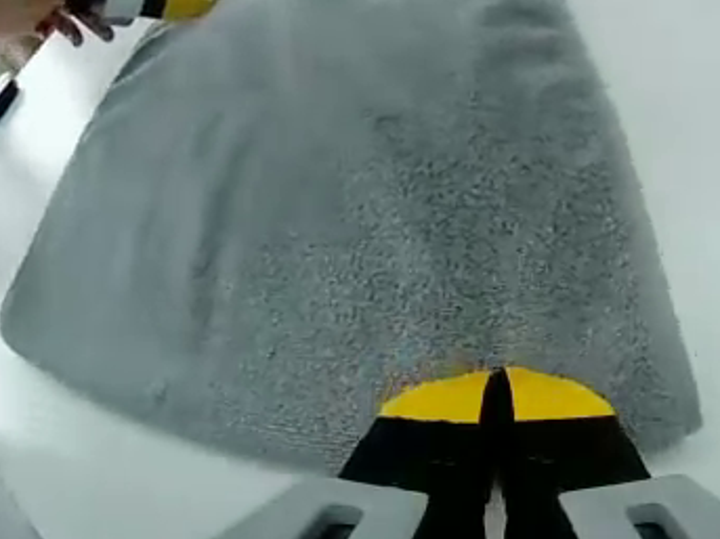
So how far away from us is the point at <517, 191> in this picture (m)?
Depth: 0.14 metres.
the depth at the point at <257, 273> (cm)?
Maybe 16 centimetres.
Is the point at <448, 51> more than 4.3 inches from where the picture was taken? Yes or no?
yes
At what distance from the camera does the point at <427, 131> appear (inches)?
About 6 inches.
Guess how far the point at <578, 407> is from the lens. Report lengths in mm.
Somewhere near 86 millimetres.
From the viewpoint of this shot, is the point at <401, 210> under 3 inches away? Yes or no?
no
